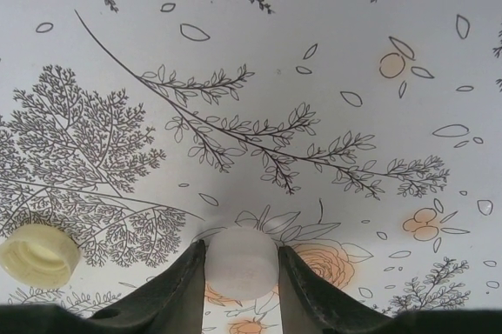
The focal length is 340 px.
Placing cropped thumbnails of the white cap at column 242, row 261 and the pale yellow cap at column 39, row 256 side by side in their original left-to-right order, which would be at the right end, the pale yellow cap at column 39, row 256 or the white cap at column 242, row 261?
the white cap

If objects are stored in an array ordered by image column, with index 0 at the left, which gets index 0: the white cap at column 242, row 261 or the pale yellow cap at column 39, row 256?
the pale yellow cap

